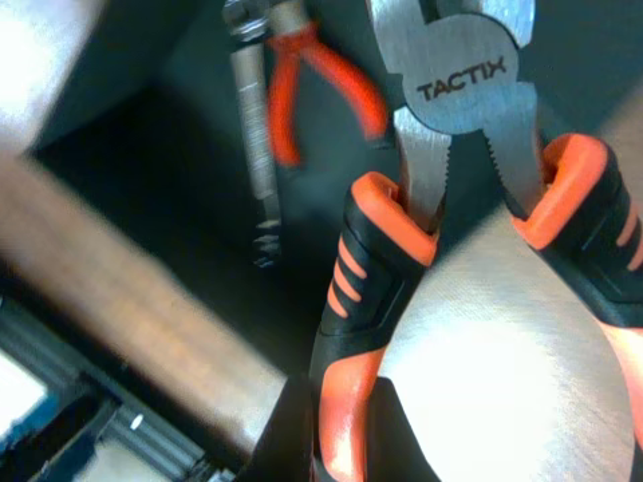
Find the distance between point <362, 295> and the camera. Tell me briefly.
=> The camera's distance to point <362, 295> comes out to 7.8 centimeters.
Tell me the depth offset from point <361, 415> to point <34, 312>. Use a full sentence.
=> Measured from the camera, point <34, 312> sits behind point <361, 415> by 29.1 centimeters.
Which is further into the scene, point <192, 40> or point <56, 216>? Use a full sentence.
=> Depth comparison of point <192, 40> and point <56, 216>: the farther is point <56, 216>.
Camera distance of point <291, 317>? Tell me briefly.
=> The range from the camera to point <291, 317> is 28.4 centimeters.
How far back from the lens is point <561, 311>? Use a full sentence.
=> The estimated depth of point <561, 311> from the camera is 27.5 centimeters.
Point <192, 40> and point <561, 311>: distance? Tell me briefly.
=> Between point <192, 40> and point <561, 311>, the distance is 29.1 centimeters.
